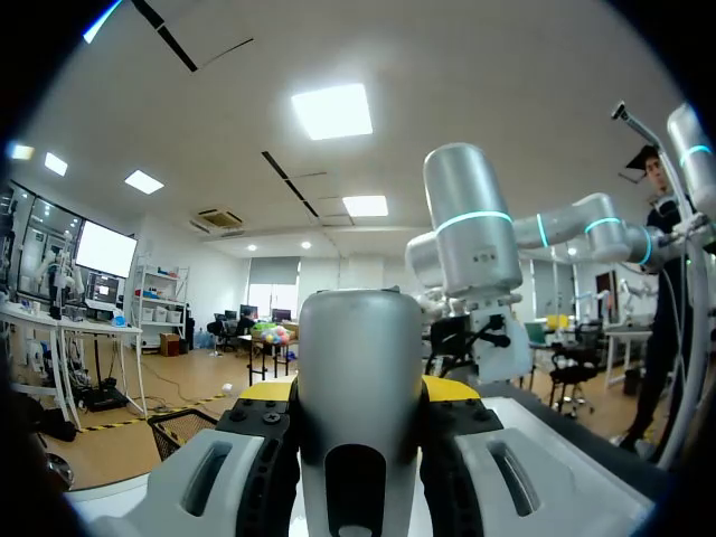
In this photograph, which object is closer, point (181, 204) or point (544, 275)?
point (181, 204)

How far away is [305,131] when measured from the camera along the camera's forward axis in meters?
1.879

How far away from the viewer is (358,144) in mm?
2113

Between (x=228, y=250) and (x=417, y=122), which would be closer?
(x=417, y=122)

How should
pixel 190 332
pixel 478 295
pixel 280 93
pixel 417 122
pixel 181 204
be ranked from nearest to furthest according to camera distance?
pixel 478 295, pixel 280 93, pixel 417 122, pixel 181 204, pixel 190 332

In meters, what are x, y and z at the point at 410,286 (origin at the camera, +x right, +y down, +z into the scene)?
(0.970, 0.211, 4.891)

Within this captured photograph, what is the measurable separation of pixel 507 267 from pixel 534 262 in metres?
5.803

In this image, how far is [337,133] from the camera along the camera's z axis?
1.859 metres

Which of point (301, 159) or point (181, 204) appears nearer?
point (301, 159)

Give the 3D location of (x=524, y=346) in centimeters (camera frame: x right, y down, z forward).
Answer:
(16.1, 7.0, 19.1)

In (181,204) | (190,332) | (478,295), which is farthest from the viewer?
(190,332)

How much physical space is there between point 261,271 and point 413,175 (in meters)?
4.270

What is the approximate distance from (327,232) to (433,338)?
4158mm

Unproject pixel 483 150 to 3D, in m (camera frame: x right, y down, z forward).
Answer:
(1.251, -1.317, 1.980)

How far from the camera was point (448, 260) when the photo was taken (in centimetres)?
24.4

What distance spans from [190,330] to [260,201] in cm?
313.0

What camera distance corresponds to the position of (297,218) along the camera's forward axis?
3.900 meters

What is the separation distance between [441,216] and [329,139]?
2218 mm

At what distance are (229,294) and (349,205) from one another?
13.239 feet

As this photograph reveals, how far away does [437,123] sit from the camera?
1736mm

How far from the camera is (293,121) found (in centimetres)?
172.5

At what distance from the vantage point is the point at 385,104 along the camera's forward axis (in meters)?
1.576

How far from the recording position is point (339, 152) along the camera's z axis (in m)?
2.231
